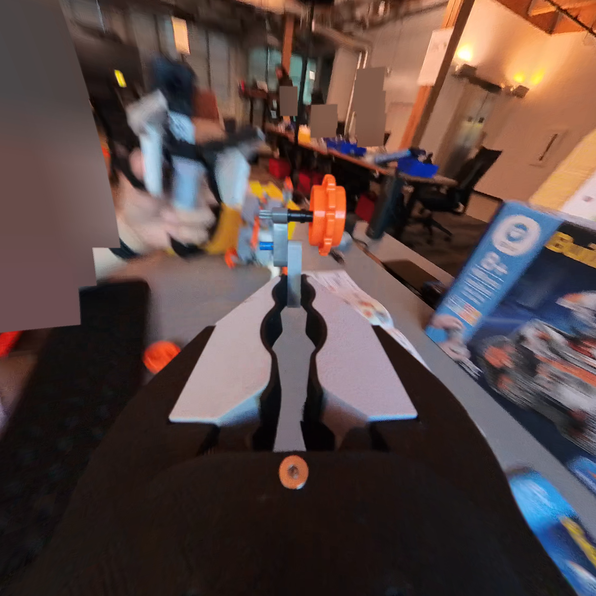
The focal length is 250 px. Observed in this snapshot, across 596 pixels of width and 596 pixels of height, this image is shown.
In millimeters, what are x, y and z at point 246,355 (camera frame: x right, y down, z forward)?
(-17, 19, 82)

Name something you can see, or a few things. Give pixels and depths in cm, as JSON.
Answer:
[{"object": "orange gear", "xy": [327, 214], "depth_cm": 11.6}, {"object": "black axle", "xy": [299, 215], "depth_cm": 12.7}, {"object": "grey table", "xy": [200, 297], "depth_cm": 41.4}, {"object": "printed toy box", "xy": [522, 322], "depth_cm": 29.8}]

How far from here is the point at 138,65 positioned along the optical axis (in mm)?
4636

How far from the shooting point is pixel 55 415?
0.220m

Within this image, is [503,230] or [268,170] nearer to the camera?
[503,230]

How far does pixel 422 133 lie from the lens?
3.116 meters

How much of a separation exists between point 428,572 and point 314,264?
0.546m

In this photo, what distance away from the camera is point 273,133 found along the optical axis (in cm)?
458.2

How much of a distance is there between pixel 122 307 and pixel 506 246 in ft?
1.633

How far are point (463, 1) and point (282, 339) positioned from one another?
155.15 inches

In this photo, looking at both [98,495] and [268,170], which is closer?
[98,495]

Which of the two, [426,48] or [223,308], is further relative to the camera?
[426,48]

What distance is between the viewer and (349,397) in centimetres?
6.9

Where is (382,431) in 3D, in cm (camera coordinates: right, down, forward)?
(2.1, 3.3, 6.1)

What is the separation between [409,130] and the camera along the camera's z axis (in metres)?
3.105

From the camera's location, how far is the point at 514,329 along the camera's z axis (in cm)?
30.6

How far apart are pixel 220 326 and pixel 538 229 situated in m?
0.357

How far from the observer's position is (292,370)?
32.6 centimetres
